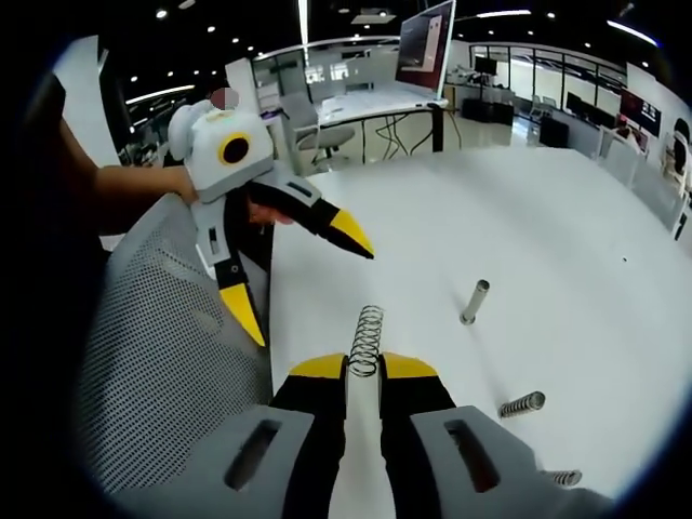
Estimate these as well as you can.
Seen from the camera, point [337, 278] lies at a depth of 27.9 centimetres.
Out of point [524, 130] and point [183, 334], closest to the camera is point [183, 334].
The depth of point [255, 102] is 395.6 centimetres.
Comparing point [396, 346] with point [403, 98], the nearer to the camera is point [396, 346].
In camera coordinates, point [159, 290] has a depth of 15.3 centimetres.
